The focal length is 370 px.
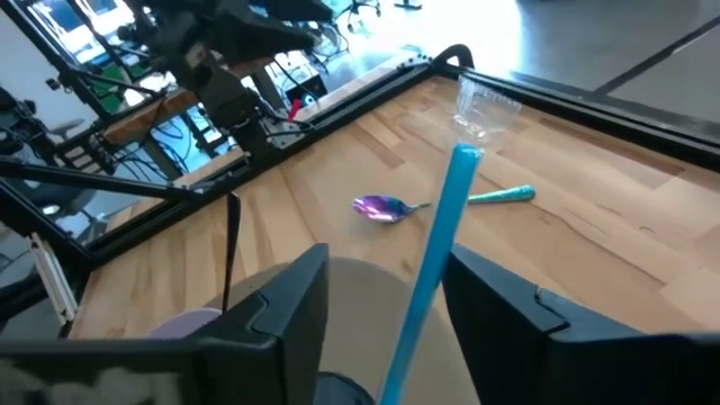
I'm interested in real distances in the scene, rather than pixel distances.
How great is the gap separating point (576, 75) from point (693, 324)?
2.203 m

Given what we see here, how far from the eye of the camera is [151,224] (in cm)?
64.2

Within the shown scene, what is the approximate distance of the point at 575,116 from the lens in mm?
443

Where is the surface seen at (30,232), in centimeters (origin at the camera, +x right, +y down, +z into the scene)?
(-50.9, 5.1, 56.4)

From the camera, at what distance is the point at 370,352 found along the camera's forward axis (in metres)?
0.324

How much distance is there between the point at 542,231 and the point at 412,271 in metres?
0.132

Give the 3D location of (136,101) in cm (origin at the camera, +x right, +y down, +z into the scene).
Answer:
(-97.3, -42.9, 159.6)

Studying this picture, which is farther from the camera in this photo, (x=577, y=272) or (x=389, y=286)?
(x=389, y=286)

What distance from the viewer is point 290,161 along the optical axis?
66.3 centimetres

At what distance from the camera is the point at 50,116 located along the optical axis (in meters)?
2.118

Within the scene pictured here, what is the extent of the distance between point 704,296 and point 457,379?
0.185 meters

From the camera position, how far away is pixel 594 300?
11.18 inches

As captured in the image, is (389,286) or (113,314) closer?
(389,286)

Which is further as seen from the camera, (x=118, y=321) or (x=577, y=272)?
(x=118, y=321)

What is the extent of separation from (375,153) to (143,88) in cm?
154.2

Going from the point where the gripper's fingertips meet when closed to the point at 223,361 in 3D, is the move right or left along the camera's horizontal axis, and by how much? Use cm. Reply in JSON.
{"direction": "left", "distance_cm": 2.4}

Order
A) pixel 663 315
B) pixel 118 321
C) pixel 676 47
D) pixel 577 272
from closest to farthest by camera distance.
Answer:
pixel 663 315 < pixel 577 272 < pixel 118 321 < pixel 676 47

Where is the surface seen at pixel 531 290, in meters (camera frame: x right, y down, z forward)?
(0.036, 0.019, 0.076)

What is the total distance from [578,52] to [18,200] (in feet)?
8.756

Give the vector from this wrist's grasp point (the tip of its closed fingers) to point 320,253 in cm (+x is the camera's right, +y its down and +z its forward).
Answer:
(-2.1, -0.4, -1.3)

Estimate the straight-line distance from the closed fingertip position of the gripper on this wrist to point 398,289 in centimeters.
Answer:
26.4

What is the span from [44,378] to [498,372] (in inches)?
2.99

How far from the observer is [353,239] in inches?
17.46

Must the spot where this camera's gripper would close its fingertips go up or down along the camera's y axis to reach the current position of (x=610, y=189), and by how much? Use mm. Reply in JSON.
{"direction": "up", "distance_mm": 28}

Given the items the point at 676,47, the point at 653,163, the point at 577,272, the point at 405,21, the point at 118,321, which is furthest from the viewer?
the point at 405,21

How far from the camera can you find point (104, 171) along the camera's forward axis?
5.253 feet

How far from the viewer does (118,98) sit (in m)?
1.660
